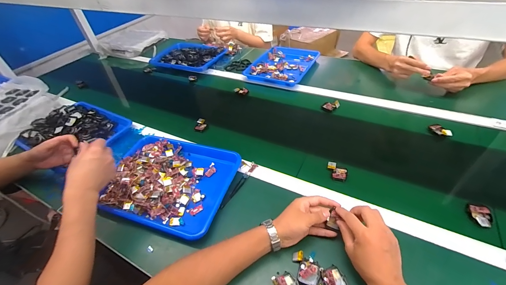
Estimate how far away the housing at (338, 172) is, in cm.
60.0
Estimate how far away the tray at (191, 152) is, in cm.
60.6
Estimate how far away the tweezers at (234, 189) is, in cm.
59.3
